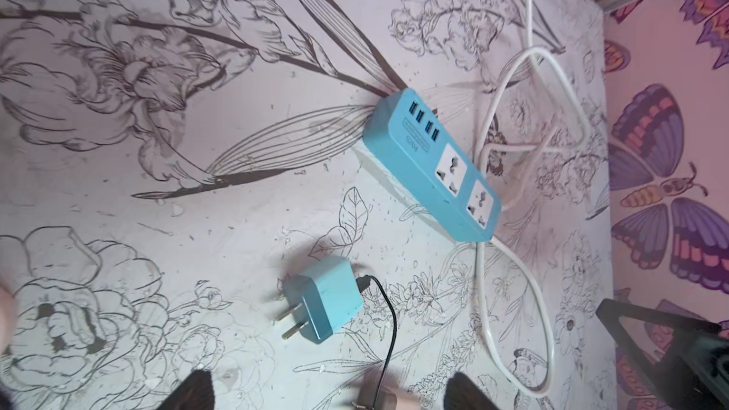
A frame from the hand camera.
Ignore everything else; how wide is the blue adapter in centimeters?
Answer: 5.0
